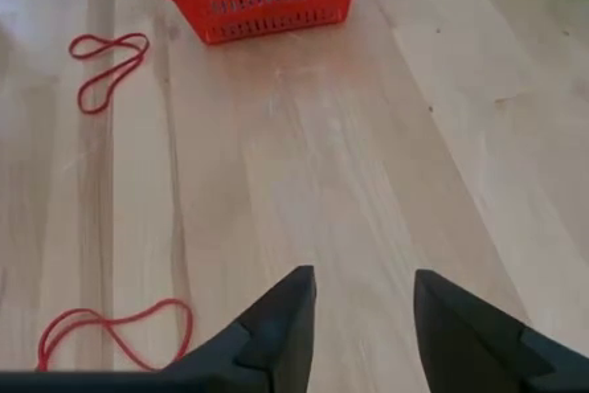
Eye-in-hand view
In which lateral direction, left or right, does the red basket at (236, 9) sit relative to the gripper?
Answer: left
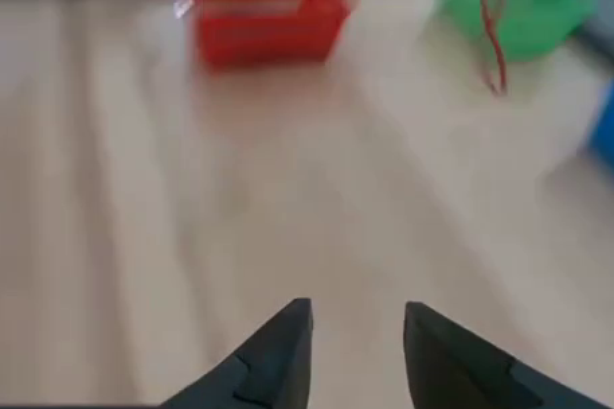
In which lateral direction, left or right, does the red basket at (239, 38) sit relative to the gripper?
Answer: left
